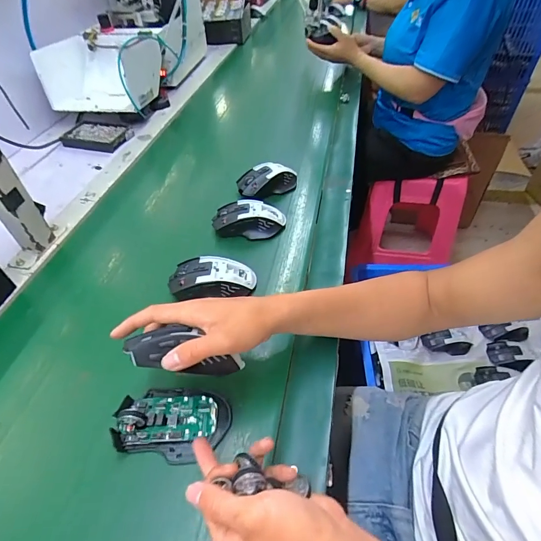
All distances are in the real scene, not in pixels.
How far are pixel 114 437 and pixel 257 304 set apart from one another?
19.4 centimetres

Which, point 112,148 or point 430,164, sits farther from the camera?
point 430,164

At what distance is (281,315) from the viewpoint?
0.356m

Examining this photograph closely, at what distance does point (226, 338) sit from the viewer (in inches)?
12.89

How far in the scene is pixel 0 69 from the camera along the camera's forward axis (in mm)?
836

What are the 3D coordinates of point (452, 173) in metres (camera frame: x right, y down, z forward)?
(0.569, -0.303, 1.123)

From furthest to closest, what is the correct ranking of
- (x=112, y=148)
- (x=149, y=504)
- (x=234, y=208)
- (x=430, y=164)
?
(x=430, y=164) > (x=112, y=148) > (x=234, y=208) > (x=149, y=504)

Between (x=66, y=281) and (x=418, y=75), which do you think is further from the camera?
(x=418, y=75)

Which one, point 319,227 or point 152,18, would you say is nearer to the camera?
point 319,227

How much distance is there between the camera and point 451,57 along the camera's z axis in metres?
0.819

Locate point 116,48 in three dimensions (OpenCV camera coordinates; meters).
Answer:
(-0.389, -0.563, 0.908)

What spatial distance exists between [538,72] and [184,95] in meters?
1.847

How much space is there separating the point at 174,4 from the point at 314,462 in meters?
1.142

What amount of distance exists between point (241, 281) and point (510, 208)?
1724 millimetres

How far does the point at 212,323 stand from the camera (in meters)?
0.339

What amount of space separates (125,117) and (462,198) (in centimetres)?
103.2

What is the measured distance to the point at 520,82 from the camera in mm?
1815

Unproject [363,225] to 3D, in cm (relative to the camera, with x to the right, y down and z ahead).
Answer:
(32.7, -15.7, 126.0)

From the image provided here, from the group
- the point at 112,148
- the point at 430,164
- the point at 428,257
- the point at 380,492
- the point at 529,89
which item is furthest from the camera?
the point at 529,89

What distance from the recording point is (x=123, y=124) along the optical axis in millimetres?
829

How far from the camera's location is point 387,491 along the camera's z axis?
17.83 inches

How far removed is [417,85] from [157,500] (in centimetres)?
106.1

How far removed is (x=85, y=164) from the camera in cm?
75.6
